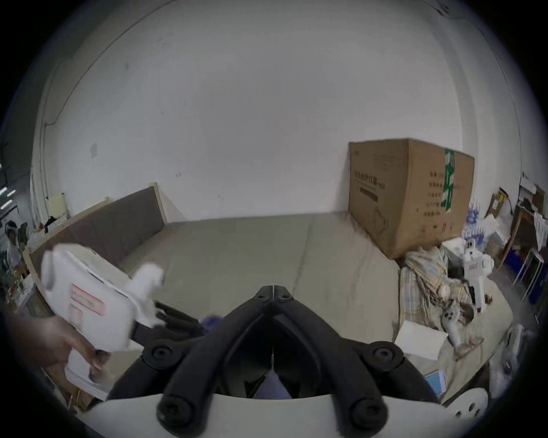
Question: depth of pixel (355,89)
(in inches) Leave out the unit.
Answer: 29.9

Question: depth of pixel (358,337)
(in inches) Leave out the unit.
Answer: 12.0

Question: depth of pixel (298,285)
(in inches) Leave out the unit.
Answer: 20.3

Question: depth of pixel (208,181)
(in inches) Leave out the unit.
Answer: 43.4

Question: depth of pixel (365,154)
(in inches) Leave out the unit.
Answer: 28.9

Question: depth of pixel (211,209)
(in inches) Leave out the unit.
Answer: 46.6

